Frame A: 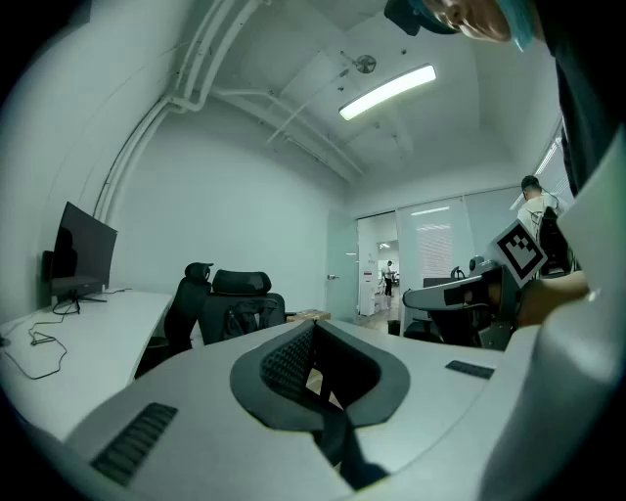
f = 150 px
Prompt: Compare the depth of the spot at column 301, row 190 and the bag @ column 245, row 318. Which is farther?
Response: Probably the spot at column 301, row 190.

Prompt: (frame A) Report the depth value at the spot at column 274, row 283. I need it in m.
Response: Estimated at 2.11 metres.

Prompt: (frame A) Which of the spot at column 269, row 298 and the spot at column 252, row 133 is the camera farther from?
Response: The spot at column 252, row 133 is farther.

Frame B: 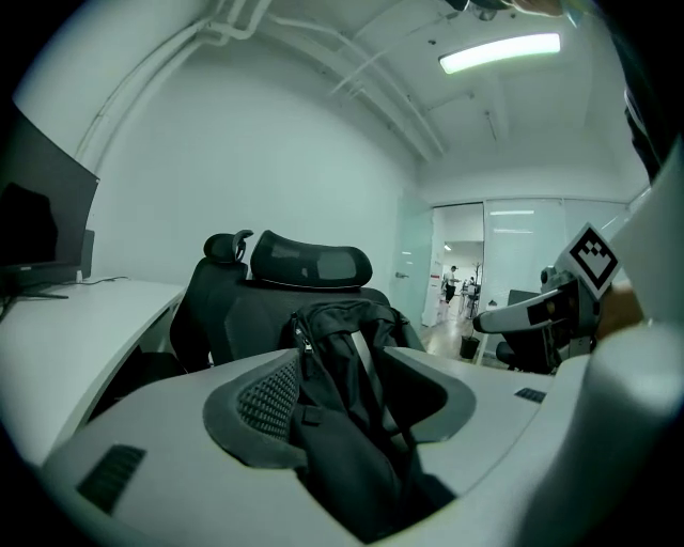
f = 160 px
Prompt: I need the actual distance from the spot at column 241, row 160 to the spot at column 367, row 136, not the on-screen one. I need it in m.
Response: 1.84 metres or so.

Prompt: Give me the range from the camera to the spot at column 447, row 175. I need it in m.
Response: Maybe 2.54 metres.

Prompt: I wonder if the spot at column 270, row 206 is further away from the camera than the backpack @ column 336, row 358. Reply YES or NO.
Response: YES.

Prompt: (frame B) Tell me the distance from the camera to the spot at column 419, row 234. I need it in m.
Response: 2.65 metres, roughly.

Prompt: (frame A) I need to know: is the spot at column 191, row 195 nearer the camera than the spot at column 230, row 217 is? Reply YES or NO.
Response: YES.

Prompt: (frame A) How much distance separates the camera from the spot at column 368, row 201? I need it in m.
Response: The spot at column 368, row 201 sits about 3.37 metres away.

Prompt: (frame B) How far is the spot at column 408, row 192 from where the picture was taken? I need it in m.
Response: The depth is 2.50 metres.

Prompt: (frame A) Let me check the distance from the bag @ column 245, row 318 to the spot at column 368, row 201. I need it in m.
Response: I get 3.51 metres.

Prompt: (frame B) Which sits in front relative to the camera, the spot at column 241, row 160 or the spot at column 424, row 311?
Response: Closer: the spot at column 241, row 160

